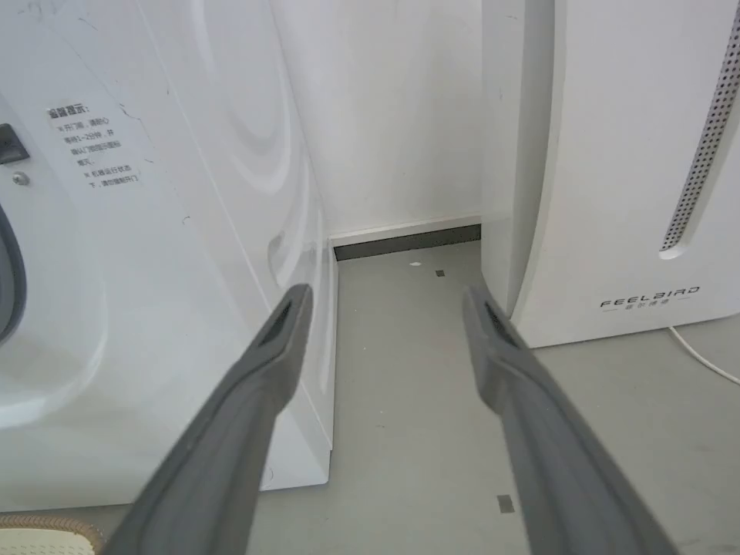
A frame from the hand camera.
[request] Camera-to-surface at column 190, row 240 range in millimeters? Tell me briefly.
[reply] Maybe 249 millimeters.
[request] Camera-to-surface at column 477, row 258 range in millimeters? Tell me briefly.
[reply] Maybe 811 millimeters.
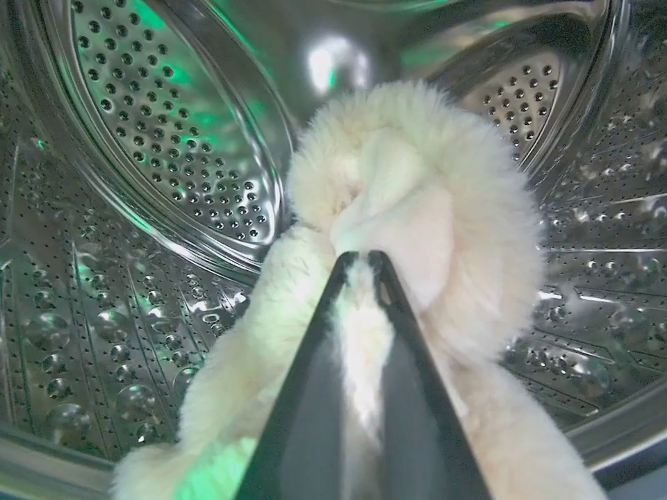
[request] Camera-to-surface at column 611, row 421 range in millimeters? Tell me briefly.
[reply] Maybe 142 millimeters.
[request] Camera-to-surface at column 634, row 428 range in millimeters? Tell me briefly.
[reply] Maybe 132 millimeters.
